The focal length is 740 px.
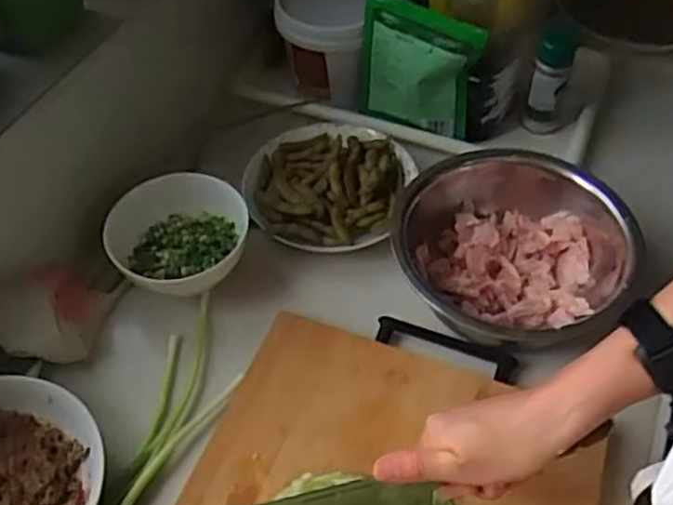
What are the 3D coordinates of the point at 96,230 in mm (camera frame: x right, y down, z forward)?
(-286, -27, 877)

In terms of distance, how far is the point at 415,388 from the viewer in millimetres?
625

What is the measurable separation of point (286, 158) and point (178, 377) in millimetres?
271

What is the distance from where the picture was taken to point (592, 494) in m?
0.557

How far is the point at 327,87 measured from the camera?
0.855 meters

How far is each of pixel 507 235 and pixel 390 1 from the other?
26.3cm

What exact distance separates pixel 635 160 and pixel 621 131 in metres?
0.039

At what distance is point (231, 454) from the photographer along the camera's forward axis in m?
0.579

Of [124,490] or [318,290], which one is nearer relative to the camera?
[124,490]

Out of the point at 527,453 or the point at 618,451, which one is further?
the point at 618,451

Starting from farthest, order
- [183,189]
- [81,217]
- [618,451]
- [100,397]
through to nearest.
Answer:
[81,217] → [183,189] → [100,397] → [618,451]

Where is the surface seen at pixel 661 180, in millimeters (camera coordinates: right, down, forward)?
(362, -80, 823)

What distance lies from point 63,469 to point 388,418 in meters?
0.258

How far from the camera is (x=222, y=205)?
0.718 m

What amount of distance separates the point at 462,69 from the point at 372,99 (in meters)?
0.126

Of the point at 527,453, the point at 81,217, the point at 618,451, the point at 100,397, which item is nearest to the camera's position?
the point at 527,453

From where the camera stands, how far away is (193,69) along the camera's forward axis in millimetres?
865

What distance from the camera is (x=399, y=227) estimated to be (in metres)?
0.662

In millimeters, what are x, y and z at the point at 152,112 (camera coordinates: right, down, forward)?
(-213, -162, 855)

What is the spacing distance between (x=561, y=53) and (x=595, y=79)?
0.371ft

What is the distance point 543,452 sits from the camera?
0.454m

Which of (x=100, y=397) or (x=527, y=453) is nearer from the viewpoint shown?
(x=527, y=453)

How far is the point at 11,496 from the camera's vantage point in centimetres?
53.9
